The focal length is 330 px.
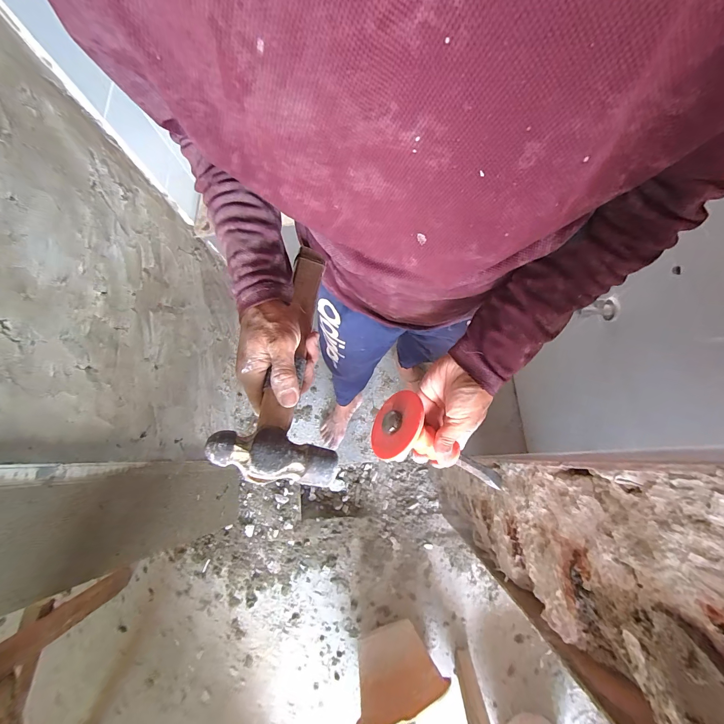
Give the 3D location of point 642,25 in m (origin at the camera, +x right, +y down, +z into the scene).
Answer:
(0.107, -0.128, 0.126)

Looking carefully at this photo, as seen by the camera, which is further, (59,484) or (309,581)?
(309,581)

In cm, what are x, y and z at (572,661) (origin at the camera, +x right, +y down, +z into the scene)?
(18.9, 26.9, 29.9)

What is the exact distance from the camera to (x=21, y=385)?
528mm

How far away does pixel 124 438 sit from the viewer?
28.05 inches

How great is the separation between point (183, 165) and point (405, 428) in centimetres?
106.9

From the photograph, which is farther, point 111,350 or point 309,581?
point 309,581

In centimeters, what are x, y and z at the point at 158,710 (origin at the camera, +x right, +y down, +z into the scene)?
(-59.2, 101.3, 96.9)

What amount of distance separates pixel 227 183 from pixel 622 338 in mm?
736

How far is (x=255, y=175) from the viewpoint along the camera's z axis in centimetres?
25.1

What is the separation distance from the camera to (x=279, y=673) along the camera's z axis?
3.284 ft

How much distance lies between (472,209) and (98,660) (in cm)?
158.4

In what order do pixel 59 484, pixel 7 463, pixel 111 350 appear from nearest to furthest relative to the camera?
pixel 7 463
pixel 59 484
pixel 111 350

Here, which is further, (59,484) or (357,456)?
(357,456)

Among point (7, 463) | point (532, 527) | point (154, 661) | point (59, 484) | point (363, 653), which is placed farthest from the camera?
point (154, 661)

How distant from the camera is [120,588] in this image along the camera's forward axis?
1035mm

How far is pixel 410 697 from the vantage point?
799 mm

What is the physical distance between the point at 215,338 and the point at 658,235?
3.742ft

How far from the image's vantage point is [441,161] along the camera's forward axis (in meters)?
0.196

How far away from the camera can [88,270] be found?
65.8 centimetres

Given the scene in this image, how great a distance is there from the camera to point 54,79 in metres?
0.630

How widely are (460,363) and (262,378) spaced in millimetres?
203
